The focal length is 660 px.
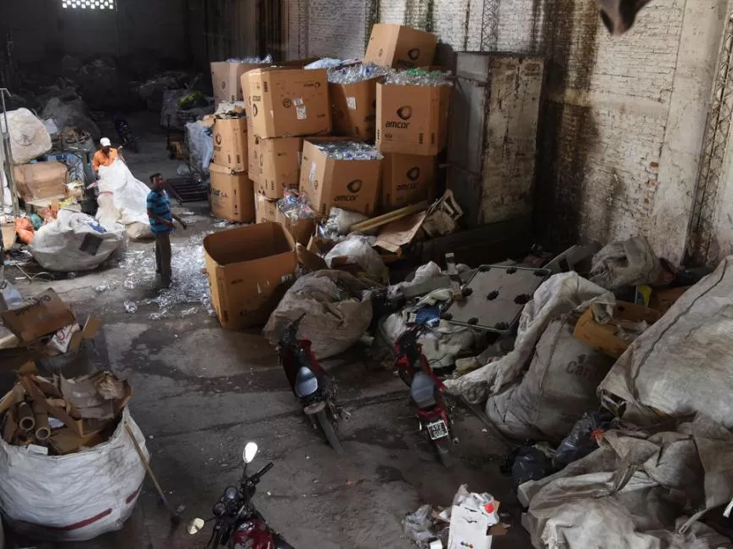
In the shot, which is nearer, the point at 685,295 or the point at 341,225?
the point at 685,295

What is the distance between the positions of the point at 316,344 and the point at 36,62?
15.2 meters

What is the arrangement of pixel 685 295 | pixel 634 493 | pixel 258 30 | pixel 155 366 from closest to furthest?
1. pixel 634 493
2. pixel 685 295
3. pixel 155 366
4. pixel 258 30

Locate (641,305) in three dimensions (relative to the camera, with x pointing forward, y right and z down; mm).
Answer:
(4770, 2005, 223)

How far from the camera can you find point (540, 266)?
5983mm

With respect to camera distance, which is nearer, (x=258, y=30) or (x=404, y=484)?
(x=404, y=484)

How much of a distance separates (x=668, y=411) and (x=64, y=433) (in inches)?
124

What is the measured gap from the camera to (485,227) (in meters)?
6.73

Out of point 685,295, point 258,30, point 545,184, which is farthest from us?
point 258,30

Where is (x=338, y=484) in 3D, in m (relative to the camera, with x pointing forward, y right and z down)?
(3.93, -0.17, 1.26)

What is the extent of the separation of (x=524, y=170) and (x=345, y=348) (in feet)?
9.01

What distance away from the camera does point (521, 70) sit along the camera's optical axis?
6253 mm

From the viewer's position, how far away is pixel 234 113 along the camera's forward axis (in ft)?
29.0

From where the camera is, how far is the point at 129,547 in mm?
3414

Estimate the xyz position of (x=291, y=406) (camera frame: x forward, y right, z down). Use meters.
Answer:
(4.73, -0.54, 0.95)

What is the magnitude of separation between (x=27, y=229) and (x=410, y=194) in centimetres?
444

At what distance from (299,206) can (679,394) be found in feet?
16.5

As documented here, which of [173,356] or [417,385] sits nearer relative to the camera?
[417,385]

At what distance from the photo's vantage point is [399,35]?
771 cm

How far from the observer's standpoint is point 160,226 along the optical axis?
6.66 metres

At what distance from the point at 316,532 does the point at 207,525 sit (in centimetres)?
60

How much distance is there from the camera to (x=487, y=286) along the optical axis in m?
5.42

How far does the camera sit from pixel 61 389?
342cm
